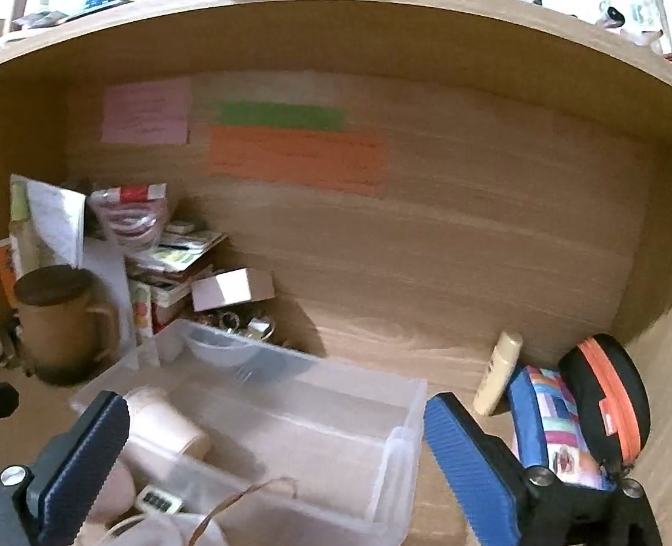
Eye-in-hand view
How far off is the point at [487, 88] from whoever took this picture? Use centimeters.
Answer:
32.2 centimeters
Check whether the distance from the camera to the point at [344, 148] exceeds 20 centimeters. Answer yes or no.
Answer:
yes
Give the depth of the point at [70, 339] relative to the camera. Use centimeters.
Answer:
30.8 centimeters
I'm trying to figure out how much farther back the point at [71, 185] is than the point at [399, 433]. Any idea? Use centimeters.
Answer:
10.3 centimeters
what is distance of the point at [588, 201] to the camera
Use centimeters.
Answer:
34.1 centimeters
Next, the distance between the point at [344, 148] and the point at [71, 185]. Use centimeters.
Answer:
39.0 centimeters
